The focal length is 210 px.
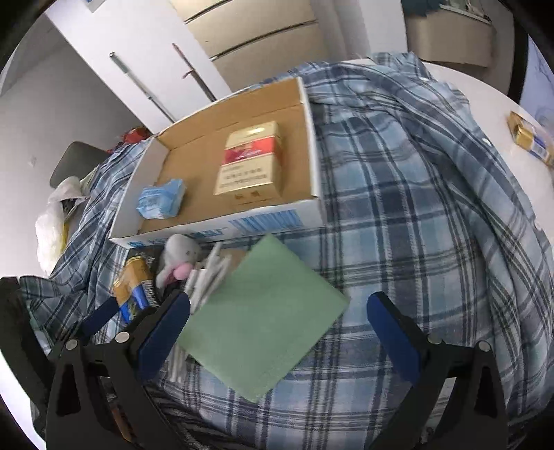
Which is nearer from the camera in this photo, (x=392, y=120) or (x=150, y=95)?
(x=392, y=120)

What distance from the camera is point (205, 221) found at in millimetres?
149

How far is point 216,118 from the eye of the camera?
259mm

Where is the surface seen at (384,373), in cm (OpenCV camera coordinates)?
(6.9, 9.0, 10.0)

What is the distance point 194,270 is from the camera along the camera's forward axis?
14.4cm

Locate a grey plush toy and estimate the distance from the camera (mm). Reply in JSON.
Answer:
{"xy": [180, 254], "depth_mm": 155}

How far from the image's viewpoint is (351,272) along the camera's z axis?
13.8 cm

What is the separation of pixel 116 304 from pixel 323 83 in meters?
0.38

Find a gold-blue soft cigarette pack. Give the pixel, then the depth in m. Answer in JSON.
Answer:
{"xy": [133, 286], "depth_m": 0.152}

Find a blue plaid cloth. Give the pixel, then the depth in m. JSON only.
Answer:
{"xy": [416, 208], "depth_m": 0.137}

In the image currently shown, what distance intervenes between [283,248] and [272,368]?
0.256 feet

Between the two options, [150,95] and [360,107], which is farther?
[150,95]

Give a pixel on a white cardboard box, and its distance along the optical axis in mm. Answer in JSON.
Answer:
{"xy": [222, 234], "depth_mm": 172}

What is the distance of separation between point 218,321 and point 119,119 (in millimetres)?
3599

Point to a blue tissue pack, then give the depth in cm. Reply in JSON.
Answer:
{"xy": [161, 199], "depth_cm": 20.9}

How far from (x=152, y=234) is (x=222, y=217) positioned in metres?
0.08

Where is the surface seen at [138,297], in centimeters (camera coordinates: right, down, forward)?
(-11.7, 5.7, 14.8)

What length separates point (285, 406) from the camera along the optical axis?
11.0cm

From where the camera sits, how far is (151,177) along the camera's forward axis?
0.27 m

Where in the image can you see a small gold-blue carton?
(530, 138)

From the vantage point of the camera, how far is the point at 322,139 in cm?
20.0

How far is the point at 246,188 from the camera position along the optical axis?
0.17 meters

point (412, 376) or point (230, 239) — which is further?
point (230, 239)
